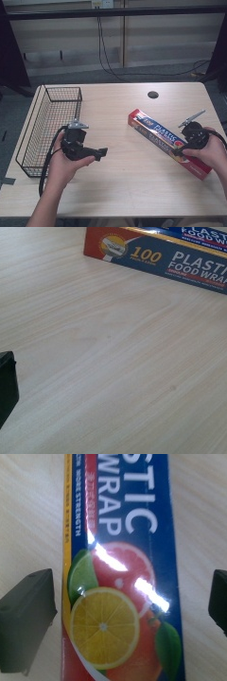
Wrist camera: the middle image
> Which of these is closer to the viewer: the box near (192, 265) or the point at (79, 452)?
The point at (79, 452)
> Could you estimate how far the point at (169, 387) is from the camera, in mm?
228 millimeters
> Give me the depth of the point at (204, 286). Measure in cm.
30.8 centimeters
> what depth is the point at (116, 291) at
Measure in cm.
27.3 centimeters
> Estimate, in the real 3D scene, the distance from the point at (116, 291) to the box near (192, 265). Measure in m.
0.102 meters
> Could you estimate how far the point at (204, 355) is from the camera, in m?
0.258 meters
